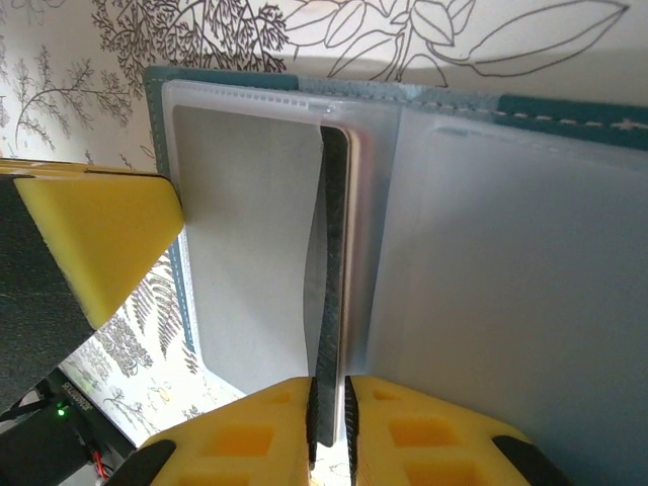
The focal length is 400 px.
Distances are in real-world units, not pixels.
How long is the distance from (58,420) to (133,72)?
0.33 meters

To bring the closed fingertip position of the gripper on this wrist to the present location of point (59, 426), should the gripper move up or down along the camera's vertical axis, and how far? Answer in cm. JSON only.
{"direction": "down", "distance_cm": 11.8}

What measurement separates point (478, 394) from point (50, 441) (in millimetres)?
376

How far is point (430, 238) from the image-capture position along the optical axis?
0.222 ft

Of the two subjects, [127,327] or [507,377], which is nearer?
[507,377]

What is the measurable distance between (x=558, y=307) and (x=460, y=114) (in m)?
0.03

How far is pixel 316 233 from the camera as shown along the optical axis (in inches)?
3.26

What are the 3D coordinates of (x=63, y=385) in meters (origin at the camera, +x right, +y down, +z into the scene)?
(-0.237, 0.128, 0.351)

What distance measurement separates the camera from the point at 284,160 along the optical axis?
83 millimetres

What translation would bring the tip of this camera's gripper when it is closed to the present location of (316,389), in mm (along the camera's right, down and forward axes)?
(-4, -1, -1)

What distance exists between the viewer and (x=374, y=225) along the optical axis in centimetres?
7.6

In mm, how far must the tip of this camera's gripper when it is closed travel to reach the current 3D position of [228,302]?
41

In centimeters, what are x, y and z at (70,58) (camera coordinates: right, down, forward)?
(-9.3, -6.7, 14.1)

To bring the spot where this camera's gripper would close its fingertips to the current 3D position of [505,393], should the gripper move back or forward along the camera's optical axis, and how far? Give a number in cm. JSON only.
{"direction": "back", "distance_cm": 2.6}

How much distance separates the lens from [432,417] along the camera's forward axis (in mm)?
70

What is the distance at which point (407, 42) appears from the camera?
0.227ft

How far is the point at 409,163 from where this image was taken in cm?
6.7

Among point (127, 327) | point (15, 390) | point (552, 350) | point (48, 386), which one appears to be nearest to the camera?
point (552, 350)

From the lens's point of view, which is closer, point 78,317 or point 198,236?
point 78,317

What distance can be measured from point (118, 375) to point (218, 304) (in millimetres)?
183

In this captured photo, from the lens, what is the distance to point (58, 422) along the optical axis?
326mm

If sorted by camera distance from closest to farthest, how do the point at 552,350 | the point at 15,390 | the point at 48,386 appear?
the point at 552,350
the point at 15,390
the point at 48,386

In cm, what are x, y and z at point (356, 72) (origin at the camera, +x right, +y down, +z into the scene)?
(0.6, -3.3, 7.7)

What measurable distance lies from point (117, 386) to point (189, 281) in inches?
7.43

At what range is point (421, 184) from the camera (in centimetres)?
6.6

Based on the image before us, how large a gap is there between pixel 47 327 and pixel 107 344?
18.5 cm

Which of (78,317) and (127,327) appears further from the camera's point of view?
(127,327)
